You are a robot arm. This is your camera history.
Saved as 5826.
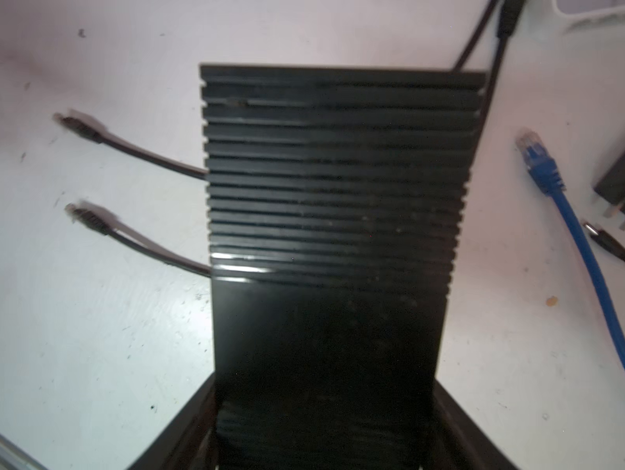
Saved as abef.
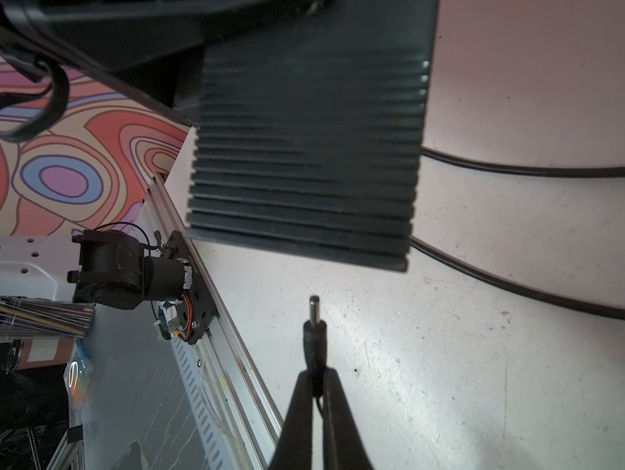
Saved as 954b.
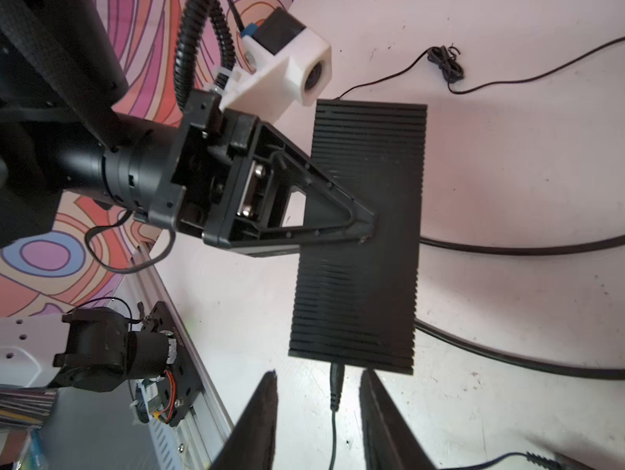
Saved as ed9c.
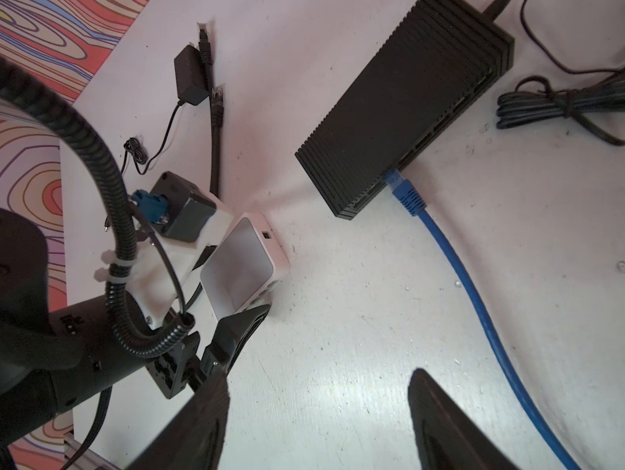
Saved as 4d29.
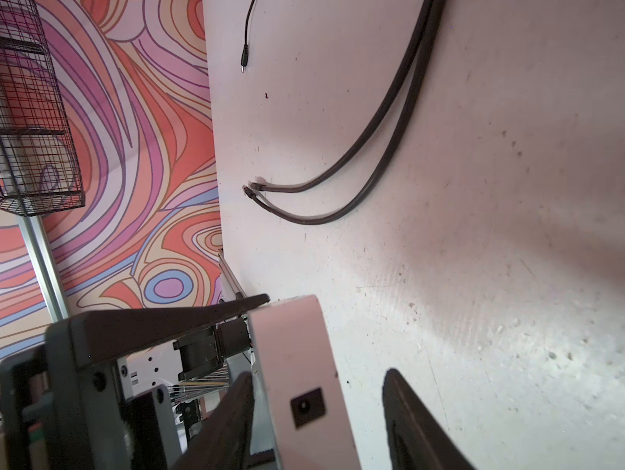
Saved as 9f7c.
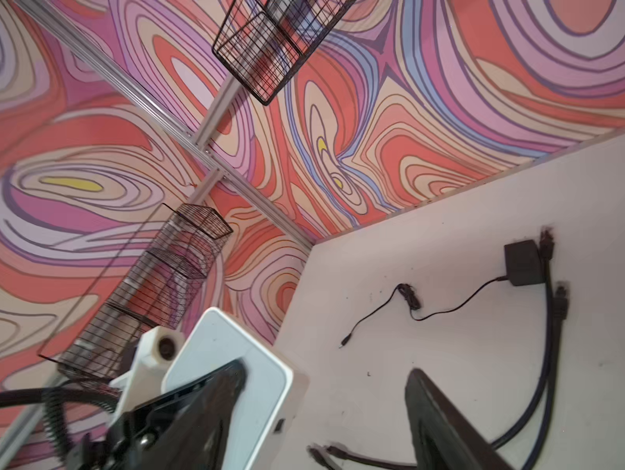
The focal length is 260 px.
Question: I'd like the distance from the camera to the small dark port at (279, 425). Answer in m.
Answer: Approx. 0.158 meters

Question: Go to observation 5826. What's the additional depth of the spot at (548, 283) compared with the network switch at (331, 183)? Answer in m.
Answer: Approx. 0.123 meters

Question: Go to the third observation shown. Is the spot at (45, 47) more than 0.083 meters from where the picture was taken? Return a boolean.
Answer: True

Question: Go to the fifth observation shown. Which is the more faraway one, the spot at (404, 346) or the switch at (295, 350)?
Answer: The spot at (404, 346)

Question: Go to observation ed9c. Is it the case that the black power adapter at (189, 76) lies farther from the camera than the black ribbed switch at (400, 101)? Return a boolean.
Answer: True

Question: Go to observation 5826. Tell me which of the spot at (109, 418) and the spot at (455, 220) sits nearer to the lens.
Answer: The spot at (455, 220)

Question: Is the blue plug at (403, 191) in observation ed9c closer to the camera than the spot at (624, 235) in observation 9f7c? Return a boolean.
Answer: True

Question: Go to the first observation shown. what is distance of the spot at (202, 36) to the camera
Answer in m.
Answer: Approx. 0.229 meters

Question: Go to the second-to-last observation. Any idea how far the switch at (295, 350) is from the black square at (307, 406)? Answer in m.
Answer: Approx. 0.016 meters

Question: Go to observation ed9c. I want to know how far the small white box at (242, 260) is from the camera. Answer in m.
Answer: Approx. 0.268 meters

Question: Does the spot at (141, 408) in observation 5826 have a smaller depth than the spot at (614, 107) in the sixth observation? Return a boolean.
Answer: True

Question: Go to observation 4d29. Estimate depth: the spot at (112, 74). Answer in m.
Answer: Approx. 0.556 meters

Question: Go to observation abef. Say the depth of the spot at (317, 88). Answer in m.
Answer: Approx. 0.069 meters

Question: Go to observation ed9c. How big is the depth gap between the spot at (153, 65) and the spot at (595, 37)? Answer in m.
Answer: Approx. 0.266 meters

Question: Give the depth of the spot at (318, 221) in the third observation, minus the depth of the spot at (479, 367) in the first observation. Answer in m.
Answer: -0.044 meters

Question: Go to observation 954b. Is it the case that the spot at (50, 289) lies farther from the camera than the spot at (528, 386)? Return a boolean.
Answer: True

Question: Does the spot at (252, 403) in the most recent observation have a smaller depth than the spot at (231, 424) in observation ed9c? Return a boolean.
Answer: True

